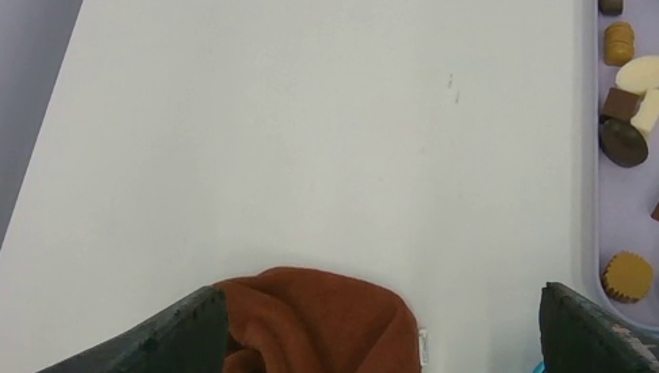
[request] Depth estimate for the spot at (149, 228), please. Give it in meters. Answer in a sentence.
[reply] Looking through the camera, the spot at (149, 228) is about 0.437 meters away.
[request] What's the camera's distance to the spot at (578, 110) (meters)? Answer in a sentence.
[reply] In camera coordinates, the spot at (578, 110) has a depth of 0.409 meters.
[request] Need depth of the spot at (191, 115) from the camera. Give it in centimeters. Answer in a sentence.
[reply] In this image, the depth of the spot at (191, 115) is roughly 47.3 centimeters.
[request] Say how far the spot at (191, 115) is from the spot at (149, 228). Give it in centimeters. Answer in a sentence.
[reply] In the real scene, the spot at (191, 115) and the spot at (149, 228) are separated by 9.5 centimeters, point to point.
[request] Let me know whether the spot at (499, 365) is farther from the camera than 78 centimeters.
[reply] nope
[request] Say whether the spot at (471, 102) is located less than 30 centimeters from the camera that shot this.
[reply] nope
